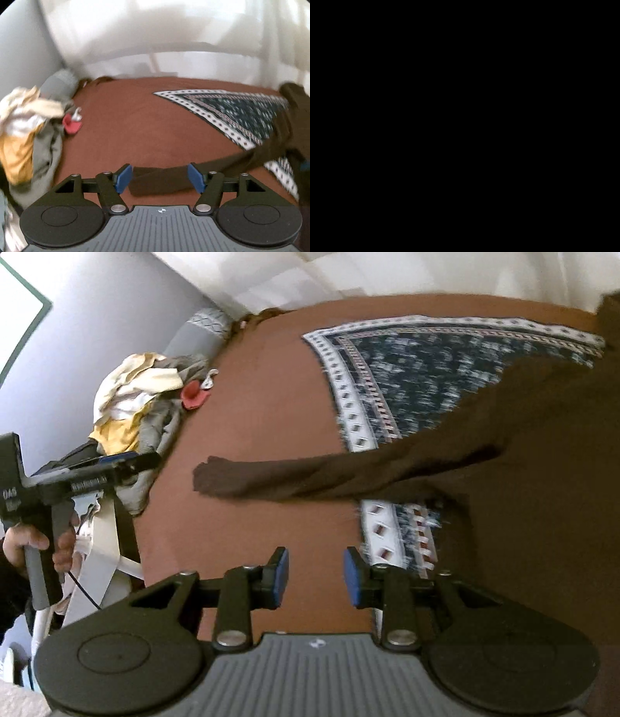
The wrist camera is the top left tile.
Query: Depth estimate for the grey pillow at x=58, y=85, please. [cm] No need to be exact.
Result: 46 centimetres
Query: Estimate depth: point x=209, y=179. [cm] No need to be exact.
Result: 9 centimetres
Query: Answer this for the image: point x=100, y=143 closer to the camera than point x=146, y=188?
Result: no
Query: Estimate depth: point x=73, y=160. [cm] No need to be exact.
Result: 34 centimetres
Query: what is distance of point x=156, y=182 to the camera
[cm] No need to be exact.
Result: 26 centimetres
